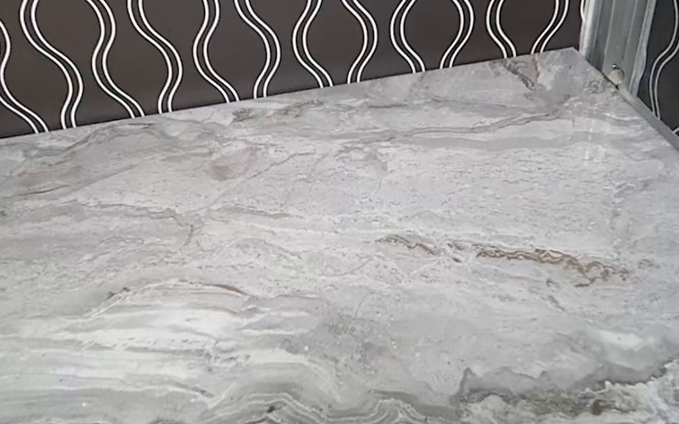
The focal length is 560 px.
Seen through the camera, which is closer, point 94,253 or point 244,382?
point 244,382

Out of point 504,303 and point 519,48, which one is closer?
point 504,303

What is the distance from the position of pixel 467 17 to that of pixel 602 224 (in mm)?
232

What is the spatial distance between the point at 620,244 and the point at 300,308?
165mm

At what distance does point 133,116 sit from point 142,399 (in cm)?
29.6

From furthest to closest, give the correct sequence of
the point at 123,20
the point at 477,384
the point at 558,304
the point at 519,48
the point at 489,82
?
the point at 519,48, the point at 123,20, the point at 489,82, the point at 558,304, the point at 477,384

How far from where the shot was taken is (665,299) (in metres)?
0.25

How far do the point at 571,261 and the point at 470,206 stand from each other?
63 mm

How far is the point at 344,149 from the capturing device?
37.4cm

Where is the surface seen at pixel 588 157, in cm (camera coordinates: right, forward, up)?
(15.2, 33.4, 3.1)

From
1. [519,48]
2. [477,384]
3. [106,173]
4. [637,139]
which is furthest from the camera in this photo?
[519,48]

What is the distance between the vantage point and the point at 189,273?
0.30 m

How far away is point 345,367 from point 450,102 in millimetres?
223

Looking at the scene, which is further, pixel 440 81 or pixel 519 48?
pixel 519 48

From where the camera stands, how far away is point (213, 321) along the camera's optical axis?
0.902 ft

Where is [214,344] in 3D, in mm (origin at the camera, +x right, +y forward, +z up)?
(-58, 264, -58)

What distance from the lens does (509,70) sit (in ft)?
1.40

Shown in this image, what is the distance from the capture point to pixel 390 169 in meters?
0.35

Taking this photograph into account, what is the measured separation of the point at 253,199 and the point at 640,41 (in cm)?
34.2

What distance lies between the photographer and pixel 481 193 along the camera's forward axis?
1.059 ft

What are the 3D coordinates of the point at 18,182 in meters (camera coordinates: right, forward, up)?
(-0.219, 0.392, 0.019)

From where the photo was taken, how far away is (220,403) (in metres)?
0.24

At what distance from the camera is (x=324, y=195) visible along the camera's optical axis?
340 mm
